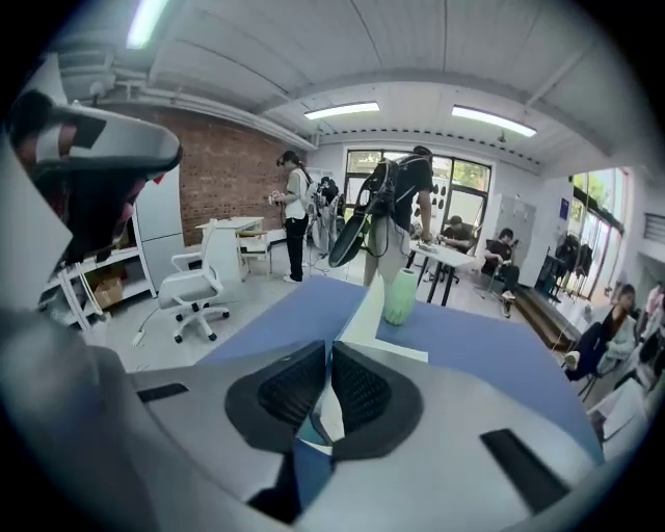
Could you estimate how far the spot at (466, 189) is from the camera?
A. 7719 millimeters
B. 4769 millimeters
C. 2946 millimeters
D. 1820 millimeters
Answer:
C
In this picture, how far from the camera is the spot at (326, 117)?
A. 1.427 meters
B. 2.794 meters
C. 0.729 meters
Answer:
B
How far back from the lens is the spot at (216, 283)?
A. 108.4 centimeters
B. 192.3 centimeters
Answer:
A
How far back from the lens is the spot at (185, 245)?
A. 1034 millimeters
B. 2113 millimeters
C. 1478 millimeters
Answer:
B
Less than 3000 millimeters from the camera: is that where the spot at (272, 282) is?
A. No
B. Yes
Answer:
B
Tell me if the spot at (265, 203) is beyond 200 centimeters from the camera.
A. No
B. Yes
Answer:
B
